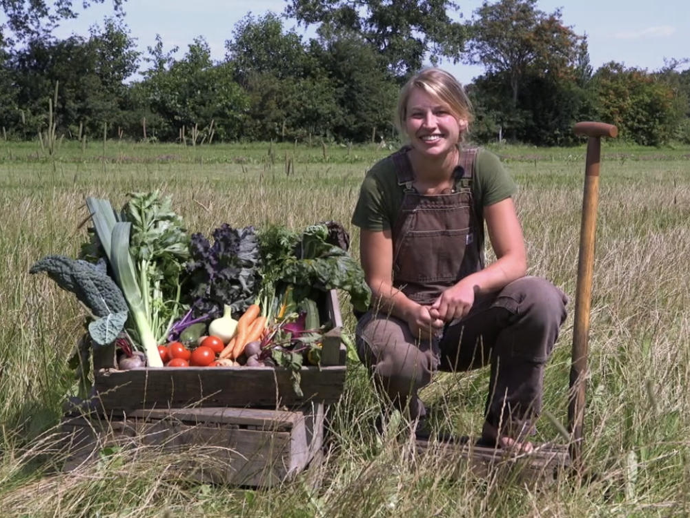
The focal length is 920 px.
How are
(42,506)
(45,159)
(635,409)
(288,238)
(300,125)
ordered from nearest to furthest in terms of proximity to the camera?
(42,506), (635,409), (288,238), (45,159), (300,125)

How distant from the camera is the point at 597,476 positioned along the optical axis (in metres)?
2.62

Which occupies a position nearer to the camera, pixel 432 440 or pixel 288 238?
pixel 432 440

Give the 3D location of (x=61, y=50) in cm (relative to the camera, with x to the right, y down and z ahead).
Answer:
(-1012, -746, 3299)

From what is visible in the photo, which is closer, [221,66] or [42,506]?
[42,506]

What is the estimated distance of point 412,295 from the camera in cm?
309

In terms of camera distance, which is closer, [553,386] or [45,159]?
[553,386]

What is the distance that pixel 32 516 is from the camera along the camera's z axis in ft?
7.41

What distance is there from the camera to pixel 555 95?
4397cm

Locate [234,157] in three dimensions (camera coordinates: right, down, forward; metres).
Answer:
(-2.54, -2.35, 21.27)

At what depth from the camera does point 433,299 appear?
10.0 feet

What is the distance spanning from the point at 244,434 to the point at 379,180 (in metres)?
0.97

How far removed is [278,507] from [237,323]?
2.62 feet

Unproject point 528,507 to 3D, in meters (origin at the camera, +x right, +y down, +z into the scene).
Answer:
(0.48, 0.65, 2.37)

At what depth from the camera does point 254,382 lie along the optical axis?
263cm

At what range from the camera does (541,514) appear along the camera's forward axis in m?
2.22

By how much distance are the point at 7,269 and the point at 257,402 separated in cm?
181

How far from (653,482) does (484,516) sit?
57cm

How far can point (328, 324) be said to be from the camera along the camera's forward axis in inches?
111

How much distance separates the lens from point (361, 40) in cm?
4146

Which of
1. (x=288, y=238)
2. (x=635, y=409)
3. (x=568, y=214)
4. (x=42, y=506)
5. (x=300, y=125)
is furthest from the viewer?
(x=300, y=125)

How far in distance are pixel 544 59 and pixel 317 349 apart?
44678 mm

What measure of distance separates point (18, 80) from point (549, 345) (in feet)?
98.6
